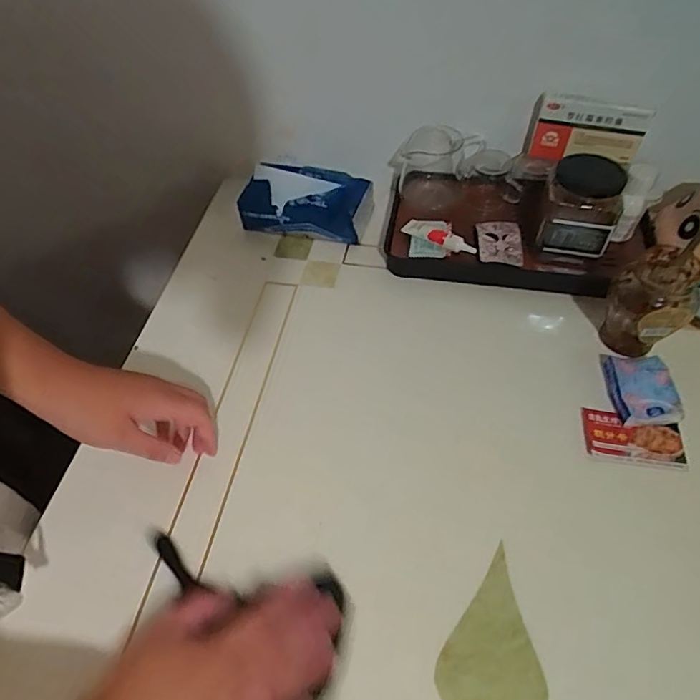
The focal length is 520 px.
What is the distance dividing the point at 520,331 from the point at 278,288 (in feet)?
0.954

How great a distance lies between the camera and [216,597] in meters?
0.408

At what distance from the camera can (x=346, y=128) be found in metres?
0.637

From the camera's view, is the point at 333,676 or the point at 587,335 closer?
the point at 333,676

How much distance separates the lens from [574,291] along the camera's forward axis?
60.8cm

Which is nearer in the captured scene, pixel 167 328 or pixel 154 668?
pixel 154 668

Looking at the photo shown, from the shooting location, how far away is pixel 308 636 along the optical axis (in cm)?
38.8

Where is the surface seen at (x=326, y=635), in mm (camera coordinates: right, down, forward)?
(-18, 216, 391)

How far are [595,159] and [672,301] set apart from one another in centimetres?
20.3

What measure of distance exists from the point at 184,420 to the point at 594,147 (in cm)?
55.8

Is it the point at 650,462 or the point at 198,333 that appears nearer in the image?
the point at 650,462

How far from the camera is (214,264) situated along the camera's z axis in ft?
2.090

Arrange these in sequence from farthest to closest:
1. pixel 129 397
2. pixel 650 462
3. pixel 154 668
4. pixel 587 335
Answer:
pixel 587 335
pixel 650 462
pixel 129 397
pixel 154 668

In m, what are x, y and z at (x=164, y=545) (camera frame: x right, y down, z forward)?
(-0.159, 0.167, 0.442)

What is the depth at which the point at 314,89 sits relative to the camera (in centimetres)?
59.0

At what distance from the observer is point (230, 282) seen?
24.68 inches

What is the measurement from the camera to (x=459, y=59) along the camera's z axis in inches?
19.48

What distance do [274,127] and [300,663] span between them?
62.0cm

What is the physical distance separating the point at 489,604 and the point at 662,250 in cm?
36.5

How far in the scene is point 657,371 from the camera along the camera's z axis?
520 mm

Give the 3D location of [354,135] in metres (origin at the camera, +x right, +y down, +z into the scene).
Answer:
(0.006, -0.268, 0.645)

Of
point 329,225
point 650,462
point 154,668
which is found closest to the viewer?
point 154,668

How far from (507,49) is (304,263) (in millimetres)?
319
